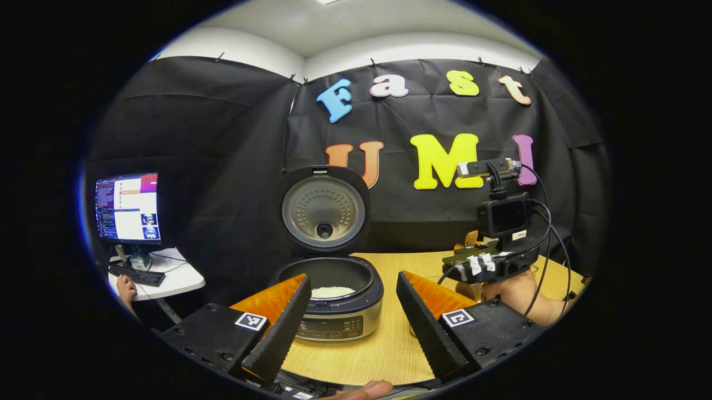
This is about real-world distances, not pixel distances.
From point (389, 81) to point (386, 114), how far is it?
0.957 ft

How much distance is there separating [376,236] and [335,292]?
539mm

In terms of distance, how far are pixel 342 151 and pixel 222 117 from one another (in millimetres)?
762

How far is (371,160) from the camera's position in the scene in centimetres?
91.7

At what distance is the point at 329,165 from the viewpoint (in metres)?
0.366

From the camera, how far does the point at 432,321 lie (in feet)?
0.210

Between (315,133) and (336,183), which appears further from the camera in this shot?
(315,133)

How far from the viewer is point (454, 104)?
0.685 meters

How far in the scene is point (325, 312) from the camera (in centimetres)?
20.7

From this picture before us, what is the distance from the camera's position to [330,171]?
0.369 m

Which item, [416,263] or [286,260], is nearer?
[416,263]

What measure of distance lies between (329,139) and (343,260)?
0.881m

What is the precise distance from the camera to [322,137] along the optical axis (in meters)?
1.055

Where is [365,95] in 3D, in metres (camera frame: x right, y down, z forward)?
(0.062, -0.763, 0.923)

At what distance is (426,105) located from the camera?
0.756 metres

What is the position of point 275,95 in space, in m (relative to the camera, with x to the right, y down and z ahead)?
(-0.571, -0.868, 0.951)

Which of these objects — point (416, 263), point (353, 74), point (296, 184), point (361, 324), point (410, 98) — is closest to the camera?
point (361, 324)

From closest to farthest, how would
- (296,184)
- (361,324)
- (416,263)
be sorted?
(361,324) < (296,184) < (416,263)

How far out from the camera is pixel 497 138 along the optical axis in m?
0.603

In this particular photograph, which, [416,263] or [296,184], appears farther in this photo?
[416,263]

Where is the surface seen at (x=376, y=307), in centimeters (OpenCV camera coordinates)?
(3.6, 19.8, 24.1)

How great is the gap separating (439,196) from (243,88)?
4.457 feet

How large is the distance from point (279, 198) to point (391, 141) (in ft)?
2.304
